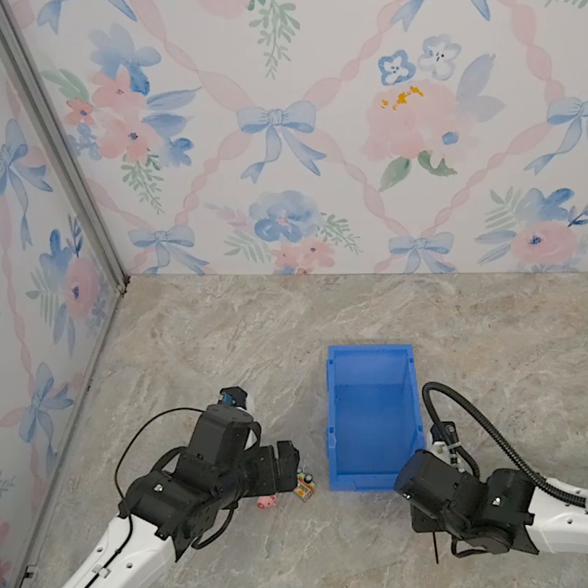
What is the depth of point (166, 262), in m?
1.235
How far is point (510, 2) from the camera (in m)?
0.827
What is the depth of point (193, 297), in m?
1.192
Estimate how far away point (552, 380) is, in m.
1.059
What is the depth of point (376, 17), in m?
0.848
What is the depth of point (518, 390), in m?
1.047
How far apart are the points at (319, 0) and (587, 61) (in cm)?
44.9
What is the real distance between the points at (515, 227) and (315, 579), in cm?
79.9
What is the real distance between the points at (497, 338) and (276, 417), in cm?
48.3
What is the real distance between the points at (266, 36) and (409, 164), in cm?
34.0
